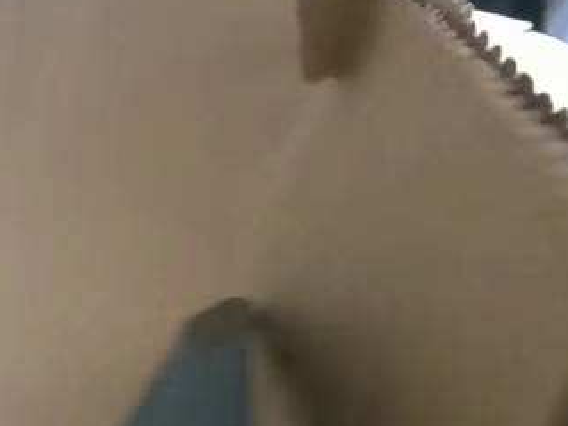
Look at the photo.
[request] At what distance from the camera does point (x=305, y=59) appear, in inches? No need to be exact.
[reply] About 3 inches
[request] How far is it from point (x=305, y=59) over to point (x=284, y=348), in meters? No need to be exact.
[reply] About 0.03 meters
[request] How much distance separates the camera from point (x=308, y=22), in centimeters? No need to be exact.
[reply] About 8 centimeters
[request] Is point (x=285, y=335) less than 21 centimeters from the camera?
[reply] Yes
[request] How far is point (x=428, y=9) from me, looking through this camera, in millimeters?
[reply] About 70 millimeters
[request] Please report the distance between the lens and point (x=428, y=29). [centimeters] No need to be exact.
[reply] About 7 centimeters
